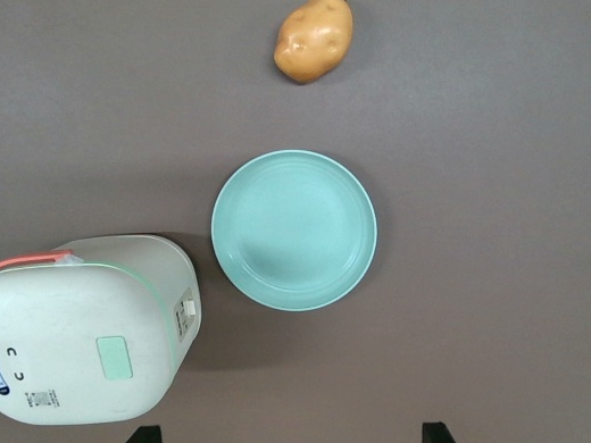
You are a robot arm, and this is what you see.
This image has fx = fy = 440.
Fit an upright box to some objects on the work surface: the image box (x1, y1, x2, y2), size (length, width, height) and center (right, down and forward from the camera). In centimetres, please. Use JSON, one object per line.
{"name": "turquoise plate", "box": [211, 150, 377, 311], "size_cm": [19.4, 19.3, 1.8], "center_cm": [-0.1, 1.4, 54.5]}

